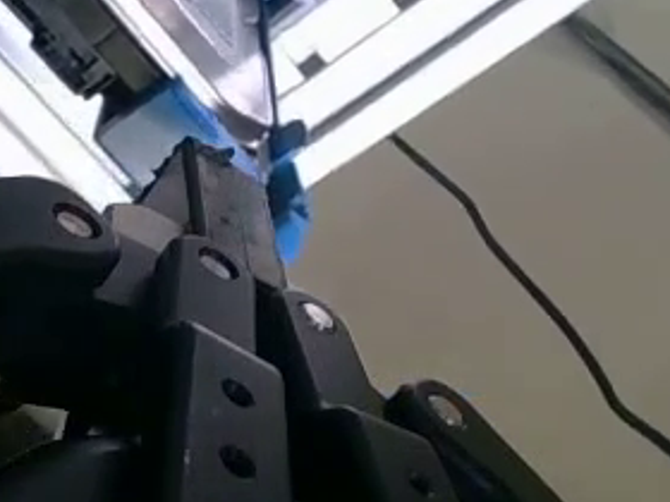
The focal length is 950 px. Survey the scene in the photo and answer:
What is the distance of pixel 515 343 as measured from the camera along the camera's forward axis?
1554 mm

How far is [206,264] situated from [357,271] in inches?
50.54

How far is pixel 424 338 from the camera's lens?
1512 mm

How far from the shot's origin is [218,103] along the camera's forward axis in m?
0.176

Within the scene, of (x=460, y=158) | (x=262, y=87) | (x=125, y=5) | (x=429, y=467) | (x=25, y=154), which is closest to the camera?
(x=429, y=467)

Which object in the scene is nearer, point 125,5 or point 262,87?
point 125,5

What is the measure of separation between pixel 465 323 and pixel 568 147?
0.327 m

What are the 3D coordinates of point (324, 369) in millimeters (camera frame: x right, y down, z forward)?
(-2, 14, 115)

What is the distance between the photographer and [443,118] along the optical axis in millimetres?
1269

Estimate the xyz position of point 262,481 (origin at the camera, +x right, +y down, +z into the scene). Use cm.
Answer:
(-0.7, 2.0, 8.4)

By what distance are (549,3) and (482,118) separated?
0.953 meters

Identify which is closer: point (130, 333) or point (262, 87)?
point (130, 333)

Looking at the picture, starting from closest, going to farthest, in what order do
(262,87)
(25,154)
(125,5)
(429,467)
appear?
1. (429,467)
2. (125,5)
3. (262,87)
4. (25,154)

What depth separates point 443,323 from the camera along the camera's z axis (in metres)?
1.499

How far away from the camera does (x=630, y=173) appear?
4.510ft

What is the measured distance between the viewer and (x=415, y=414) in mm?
116

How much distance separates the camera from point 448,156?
1305 millimetres

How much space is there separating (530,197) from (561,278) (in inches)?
6.71

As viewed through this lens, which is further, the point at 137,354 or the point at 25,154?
the point at 25,154

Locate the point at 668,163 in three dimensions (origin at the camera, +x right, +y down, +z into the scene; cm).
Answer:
(44.7, -12.0, 137.5)

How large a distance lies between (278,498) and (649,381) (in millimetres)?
1657

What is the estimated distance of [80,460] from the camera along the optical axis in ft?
0.279

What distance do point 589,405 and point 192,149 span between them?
1597 mm
